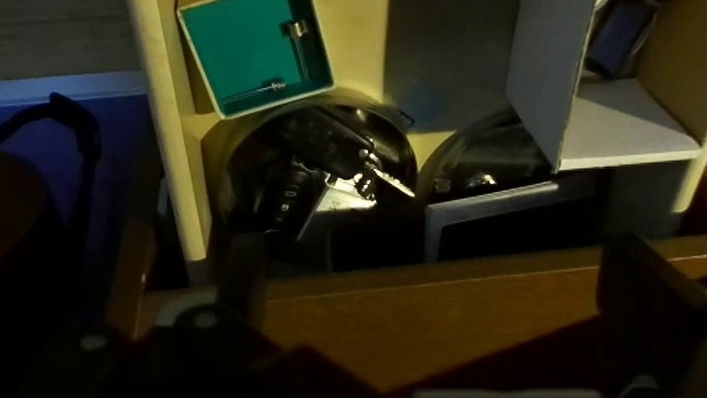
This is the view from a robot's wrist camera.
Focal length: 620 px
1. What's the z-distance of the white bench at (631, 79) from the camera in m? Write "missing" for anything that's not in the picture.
missing
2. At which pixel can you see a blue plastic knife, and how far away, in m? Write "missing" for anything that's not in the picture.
missing
3. Do you have the tray in sight? Return a boolean.
true
4. Distance, pixel (293, 66) to pixel (315, 114) in m?
0.031 m
5. Pixel (376, 360) is how far from the camera in m?
0.357 m
